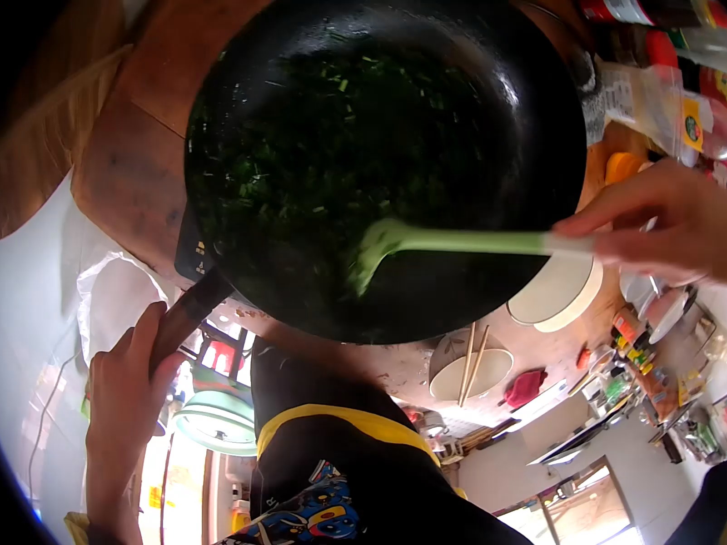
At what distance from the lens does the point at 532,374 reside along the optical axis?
58.0 centimetres

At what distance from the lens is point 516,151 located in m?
0.228

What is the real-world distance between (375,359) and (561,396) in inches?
33.42

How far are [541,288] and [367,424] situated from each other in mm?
308

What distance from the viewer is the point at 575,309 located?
485mm

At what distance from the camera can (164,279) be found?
1.134 ft

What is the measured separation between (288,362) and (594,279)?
60.9 centimetres

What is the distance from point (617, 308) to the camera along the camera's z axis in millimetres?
508

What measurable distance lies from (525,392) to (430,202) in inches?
24.63

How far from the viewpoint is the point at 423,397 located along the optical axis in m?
0.591

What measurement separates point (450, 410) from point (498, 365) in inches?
12.43

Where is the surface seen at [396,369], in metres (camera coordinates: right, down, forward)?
(0.062, 0.189, 0.519)

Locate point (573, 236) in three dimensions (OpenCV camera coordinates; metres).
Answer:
(0.119, -0.022, 0.126)

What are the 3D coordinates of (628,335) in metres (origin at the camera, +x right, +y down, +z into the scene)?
(0.705, 0.170, 0.482)

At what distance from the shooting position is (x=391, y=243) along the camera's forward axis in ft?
0.686

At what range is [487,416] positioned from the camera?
0.769 meters

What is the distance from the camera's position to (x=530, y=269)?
0.208 metres

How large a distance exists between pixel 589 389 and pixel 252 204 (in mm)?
1352
